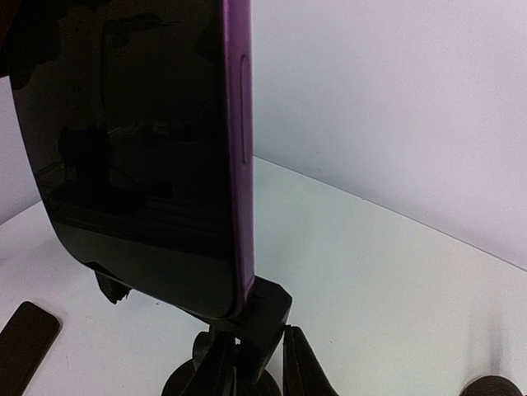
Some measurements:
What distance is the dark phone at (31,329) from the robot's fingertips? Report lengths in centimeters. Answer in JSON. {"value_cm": 31.5}
